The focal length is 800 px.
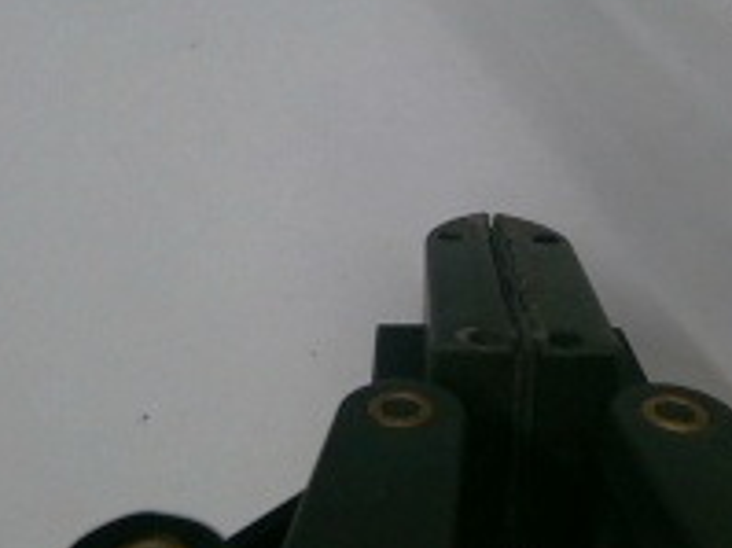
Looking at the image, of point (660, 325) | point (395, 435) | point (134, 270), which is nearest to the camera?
point (395, 435)

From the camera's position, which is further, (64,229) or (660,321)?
(64,229)

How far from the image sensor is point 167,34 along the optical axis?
158 millimetres

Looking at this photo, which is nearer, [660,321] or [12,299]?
[660,321]

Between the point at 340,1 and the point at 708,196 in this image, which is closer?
the point at 708,196

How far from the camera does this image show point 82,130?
0.506ft

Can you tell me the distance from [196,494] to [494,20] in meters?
0.097

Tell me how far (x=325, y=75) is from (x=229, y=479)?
2.88 inches

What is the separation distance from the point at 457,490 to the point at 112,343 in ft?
0.299

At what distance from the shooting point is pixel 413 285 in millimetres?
132

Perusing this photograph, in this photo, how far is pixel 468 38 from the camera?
14.5cm

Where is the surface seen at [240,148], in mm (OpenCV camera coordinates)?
(-23, -23, 146)

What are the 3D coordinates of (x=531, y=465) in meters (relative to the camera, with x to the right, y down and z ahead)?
(0.016, 0.018, 0.078)

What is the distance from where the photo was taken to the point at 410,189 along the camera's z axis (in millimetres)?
137

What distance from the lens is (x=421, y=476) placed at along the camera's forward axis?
0.209 feet

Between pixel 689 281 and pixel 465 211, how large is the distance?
3.8cm

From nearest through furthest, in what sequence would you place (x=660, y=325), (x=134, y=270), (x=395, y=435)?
(x=395, y=435)
(x=660, y=325)
(x=134, y=270)

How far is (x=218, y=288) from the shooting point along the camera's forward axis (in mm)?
138

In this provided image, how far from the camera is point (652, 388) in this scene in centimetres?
7.5

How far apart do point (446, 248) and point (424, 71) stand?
58 mm

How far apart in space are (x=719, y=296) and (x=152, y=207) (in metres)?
0.098

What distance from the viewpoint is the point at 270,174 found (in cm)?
14.3

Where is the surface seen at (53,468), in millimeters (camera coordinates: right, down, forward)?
(-50, 31, 133)
